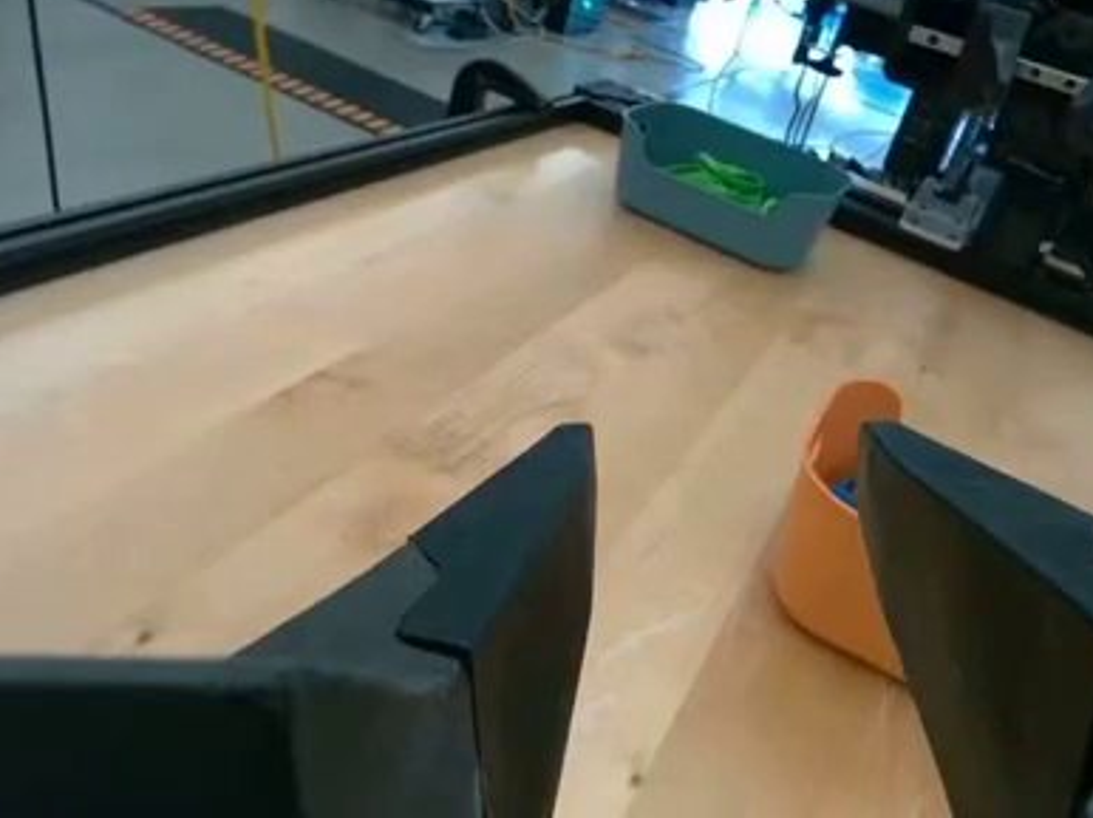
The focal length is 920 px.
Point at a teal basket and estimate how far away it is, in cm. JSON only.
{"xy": [672, 134], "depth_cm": 68.5}
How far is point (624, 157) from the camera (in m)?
0.62
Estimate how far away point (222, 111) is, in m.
2.83
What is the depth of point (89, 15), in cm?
326.4
